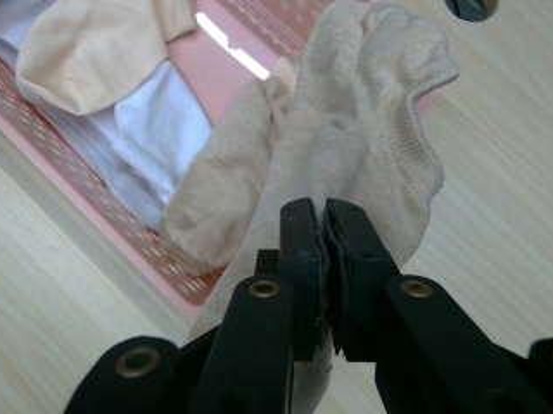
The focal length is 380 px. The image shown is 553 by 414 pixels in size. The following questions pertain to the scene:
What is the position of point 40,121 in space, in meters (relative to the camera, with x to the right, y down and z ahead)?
(-0.168, -0.061, 0.271)

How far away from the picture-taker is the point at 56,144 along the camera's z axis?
25.0 centimetres

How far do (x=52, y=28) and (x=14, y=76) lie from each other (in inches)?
2.36

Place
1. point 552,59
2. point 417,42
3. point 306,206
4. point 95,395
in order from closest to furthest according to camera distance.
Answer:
point 95,395
point 306,206
point 417,42
point 552,59

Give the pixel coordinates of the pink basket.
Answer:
(180, 276)

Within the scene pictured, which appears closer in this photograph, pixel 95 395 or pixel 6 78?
pixel 95 395

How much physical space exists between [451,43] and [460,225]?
15.6 centimetres

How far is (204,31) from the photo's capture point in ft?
1.005

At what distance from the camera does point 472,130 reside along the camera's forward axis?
11.96 inches

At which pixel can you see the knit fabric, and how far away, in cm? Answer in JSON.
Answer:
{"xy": [370, 137], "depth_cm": 13.8}

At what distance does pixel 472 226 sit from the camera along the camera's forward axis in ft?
0.956

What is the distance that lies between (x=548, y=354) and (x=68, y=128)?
0.312 m

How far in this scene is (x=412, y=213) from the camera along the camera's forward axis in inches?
5.27

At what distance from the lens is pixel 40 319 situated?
26.9 cm

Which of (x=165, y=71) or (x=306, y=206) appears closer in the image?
(x=306, y=206)

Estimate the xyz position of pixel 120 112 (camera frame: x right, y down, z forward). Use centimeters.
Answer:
(-11.1, -6.7, 26.9)

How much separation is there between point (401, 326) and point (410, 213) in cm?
7.9

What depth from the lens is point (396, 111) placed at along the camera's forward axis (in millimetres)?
139

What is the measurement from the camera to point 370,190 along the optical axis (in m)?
0.136
